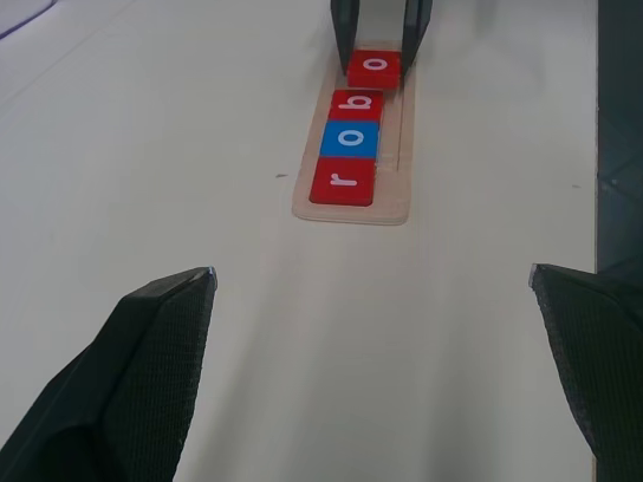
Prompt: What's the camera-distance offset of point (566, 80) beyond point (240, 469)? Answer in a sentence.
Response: I'd say 122 millimeters.

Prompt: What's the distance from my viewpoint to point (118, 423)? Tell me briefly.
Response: Maybe 62 millimeters.

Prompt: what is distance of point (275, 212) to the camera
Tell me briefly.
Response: Somewhere near 247 millimeters.

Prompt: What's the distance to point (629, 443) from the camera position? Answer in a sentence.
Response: It's 69 millimeters away.

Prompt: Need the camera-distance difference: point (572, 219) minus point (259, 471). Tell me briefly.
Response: 56 millimeters behind.

